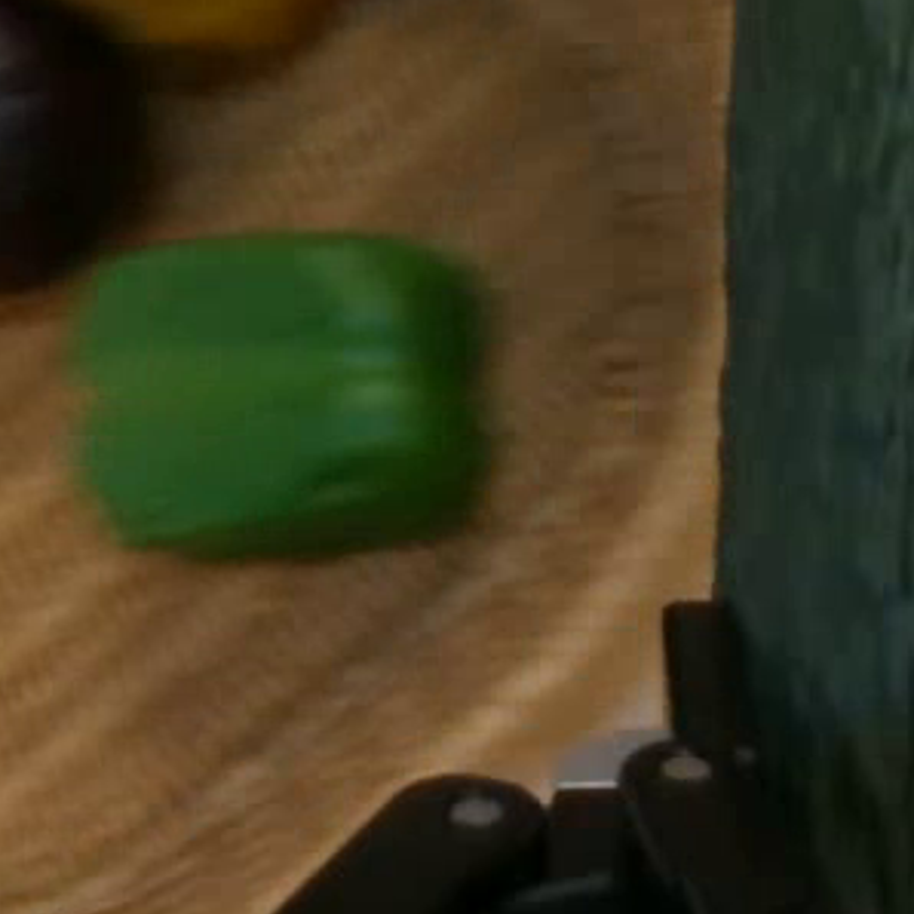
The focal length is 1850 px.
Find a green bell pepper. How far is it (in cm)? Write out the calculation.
Pixel: (277, 397)
Edges: (85, 402), (484, 391)
Span in the image = √((484 − 85)² + (402 − 391)²) = 399 px
Physical span ≈ 8.1 cm
Distance = focal length × physical span / span in the image = 1850 × 8.1 / 399 = 37.6 cm
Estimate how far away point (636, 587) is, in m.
0.321
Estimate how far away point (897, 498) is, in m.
0.158
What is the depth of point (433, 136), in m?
0.423
